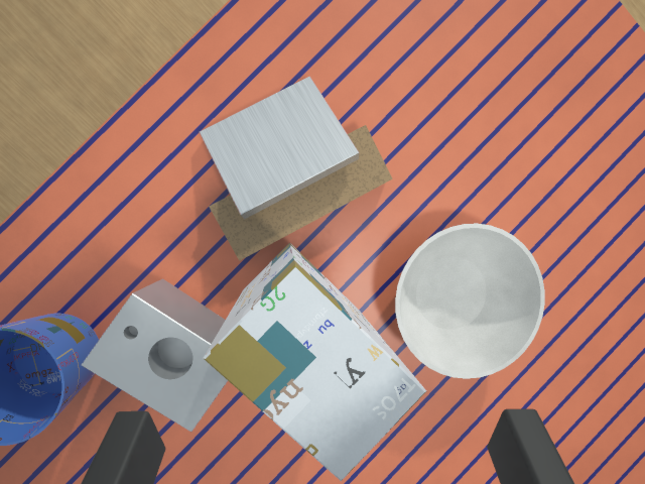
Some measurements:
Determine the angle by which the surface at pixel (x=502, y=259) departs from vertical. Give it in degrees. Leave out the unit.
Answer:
36
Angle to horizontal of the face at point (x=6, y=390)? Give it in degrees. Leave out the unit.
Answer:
84
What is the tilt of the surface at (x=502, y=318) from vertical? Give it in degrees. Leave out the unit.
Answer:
41
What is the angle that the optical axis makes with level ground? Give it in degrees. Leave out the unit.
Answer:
83
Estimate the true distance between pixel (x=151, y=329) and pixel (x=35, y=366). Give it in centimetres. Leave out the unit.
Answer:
12
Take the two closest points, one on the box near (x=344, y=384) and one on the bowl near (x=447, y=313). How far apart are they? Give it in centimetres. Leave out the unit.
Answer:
2
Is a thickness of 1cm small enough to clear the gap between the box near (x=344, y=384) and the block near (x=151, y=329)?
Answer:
yes
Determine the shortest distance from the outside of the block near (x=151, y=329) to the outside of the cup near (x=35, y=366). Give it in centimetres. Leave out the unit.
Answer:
1
